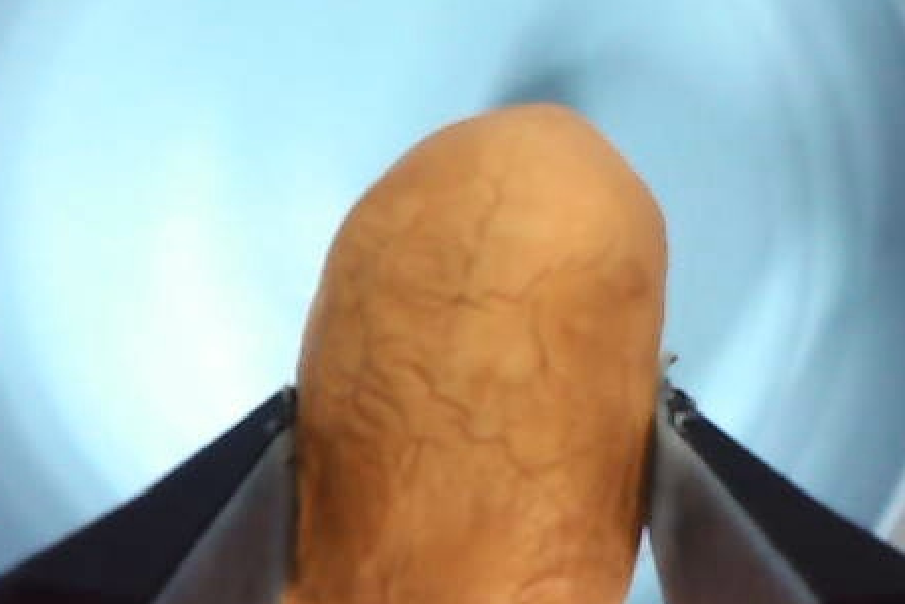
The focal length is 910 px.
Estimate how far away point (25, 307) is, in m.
0.180
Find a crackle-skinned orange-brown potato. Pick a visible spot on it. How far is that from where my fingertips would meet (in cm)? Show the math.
Where the fingertips would meet: pixel (472, 410), depth ≈ 13.4 cm
Crackle-skinned orange-brown potato: pixel (482, 347), depth ≈ 10.4 cm
Ahead = object depth − fingertip depth = 10.4 − 13.4 = -3.0 cm
Right of the fingertips ≈ 0.1 cm
Down from the fingertips ≈ -1.3 cm
Total distance = √(ahead² + right² + down²) = √((-3.0)² + 0.1² + (-1.3)²) = 3.3 cm
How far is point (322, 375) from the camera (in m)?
0.112
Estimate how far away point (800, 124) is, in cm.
17.0
